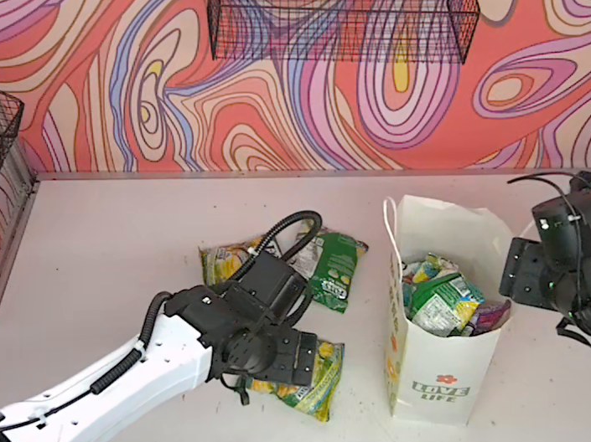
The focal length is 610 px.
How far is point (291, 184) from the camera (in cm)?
127.6
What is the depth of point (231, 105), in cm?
115.6
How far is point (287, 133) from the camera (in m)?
1.22
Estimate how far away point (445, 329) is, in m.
0.79
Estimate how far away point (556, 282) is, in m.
0.59
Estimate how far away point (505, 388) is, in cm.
94.3
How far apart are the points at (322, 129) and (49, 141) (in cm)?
53.9
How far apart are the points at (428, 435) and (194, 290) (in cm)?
48.0
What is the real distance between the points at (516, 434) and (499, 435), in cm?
2.6
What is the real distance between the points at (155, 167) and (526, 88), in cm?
73.8
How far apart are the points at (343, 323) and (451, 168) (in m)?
0.45
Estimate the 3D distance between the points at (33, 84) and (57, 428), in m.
0.83
